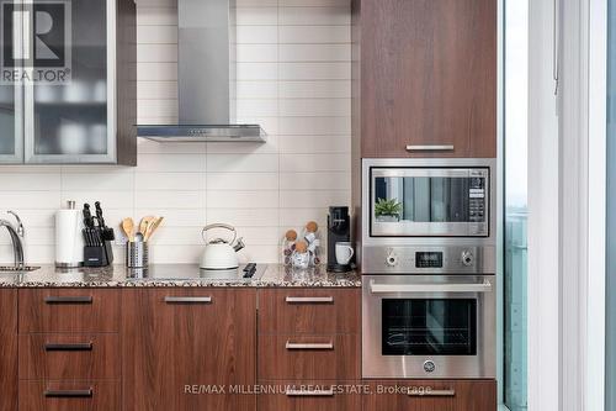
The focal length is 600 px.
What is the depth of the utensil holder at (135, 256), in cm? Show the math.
Edges: (137, 241), (137, 268)
True size across the view ≈ 13.9 cm
Apparent size = 268 - 241 = 27 px
Depth = focal length · true size / apparent size = 600 · 13.9 / 27 = 308.9 cm
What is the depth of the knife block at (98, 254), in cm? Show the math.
Edges: (83, 254), (113, 254)
True size across the view ≈ 15.4 cm
Apparent size = 113 - 83 = 30 px
Depth = focal length · true size / apparent size = 600 · 15.4 / 30 = 308.0 cm
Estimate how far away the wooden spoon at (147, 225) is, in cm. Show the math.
Edges: (155, 215), (141, 233)
True size across the view ≈ 12.0 cm
Apparent size = √((155 - 141)² + (233 - 215)²) = 23 px
Depth = focal length · true size / apparent size = 600 · 12.0 / 23 = 313.0 cm
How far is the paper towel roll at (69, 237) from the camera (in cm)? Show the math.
Edges: (69, 209), (69, 267)
True size across the view ≈ 30.6 cm
Apparent size = 267 - 209 = 58 px
Depth = focal length · true size / apparent size = 600 · 30.6 / 58 = 316.6 cm
